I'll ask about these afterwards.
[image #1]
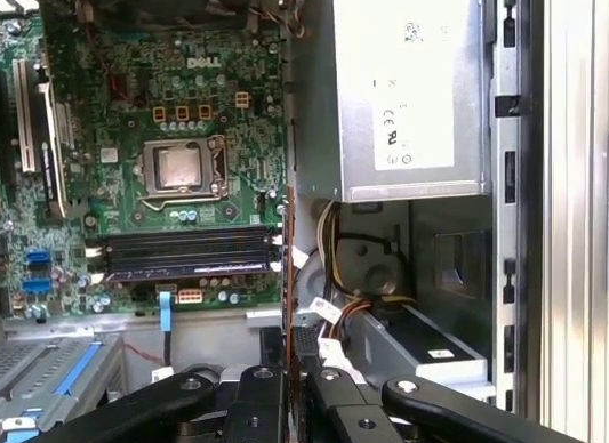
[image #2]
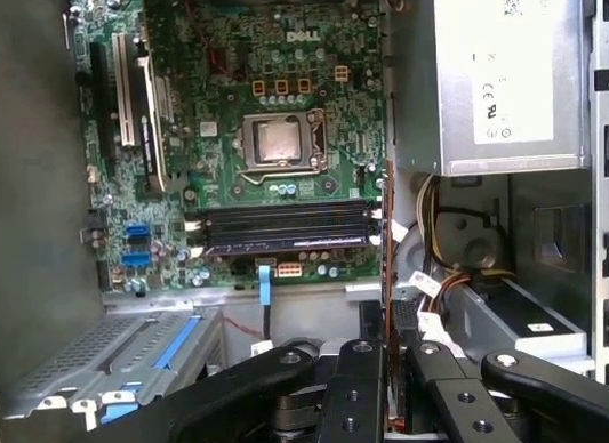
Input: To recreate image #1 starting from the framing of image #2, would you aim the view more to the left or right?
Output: right
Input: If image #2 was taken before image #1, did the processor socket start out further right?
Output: yes
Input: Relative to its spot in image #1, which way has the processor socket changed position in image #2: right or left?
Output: right
